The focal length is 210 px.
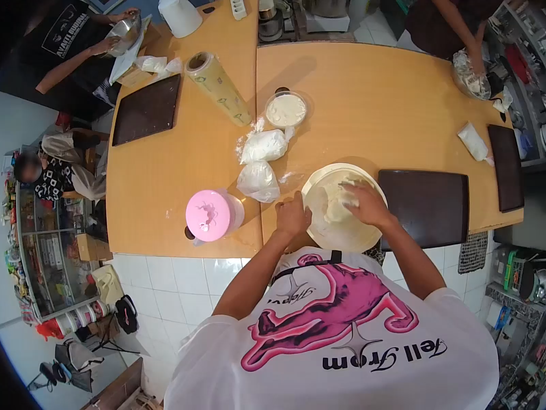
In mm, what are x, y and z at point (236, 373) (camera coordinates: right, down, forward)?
(-46, 183, 173)

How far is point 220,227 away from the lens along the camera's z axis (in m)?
0.472

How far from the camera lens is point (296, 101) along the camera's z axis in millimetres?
567

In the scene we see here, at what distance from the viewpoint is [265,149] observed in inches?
21.75

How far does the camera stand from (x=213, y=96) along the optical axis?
40.8cm

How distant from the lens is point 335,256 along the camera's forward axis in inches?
17.97

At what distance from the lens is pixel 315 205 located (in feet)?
1.889

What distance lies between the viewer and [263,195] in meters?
0.524

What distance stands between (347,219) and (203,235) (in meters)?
0.387

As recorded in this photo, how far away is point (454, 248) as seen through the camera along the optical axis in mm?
1106

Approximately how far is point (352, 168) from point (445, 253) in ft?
4.310

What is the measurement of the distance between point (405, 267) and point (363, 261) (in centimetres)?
10.9

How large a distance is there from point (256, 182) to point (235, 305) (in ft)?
1.001

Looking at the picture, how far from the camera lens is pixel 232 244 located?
24.35 inches

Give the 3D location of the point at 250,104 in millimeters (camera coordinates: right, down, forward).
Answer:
(-77, -317, 611)

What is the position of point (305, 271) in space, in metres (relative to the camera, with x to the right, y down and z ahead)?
(0.061, 0.128, 0.386)

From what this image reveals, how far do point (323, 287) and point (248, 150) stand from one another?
0.402 metres

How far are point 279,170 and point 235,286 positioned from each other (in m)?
0.344
